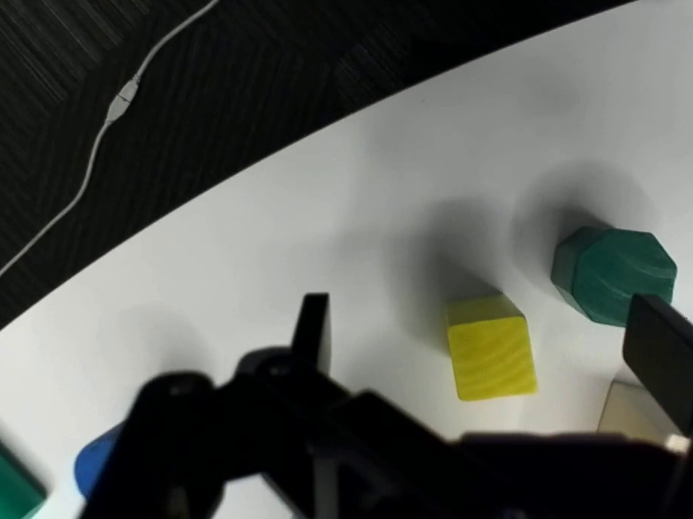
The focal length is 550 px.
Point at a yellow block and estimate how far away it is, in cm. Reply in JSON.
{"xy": [489, 342], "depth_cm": 21.1}
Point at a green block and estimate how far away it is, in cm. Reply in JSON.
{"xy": [612, 265], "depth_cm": 21.1}
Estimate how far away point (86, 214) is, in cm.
108.6
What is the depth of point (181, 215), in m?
0.271
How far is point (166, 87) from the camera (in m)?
1.045
